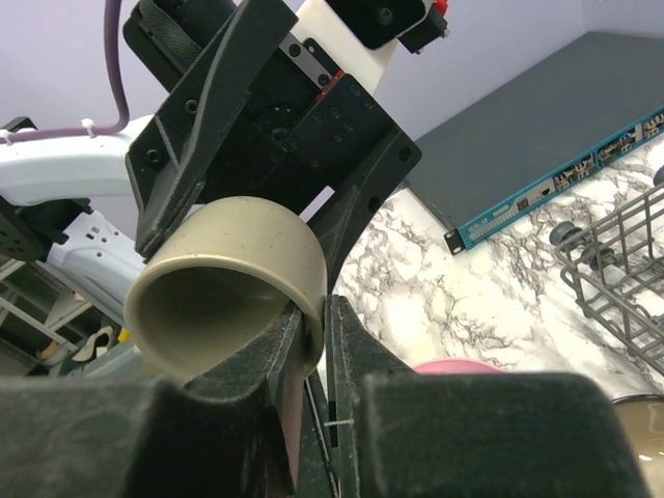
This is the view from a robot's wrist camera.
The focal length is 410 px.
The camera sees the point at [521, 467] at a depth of 2.9 cm.
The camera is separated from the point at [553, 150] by 57.7 cm.
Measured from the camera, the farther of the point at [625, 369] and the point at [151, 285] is the point at [625, 369].
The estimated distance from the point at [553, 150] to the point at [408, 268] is 26.7 cm.
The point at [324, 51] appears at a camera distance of 20.7 cm.
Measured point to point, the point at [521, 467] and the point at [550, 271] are 52.7 cm apart.
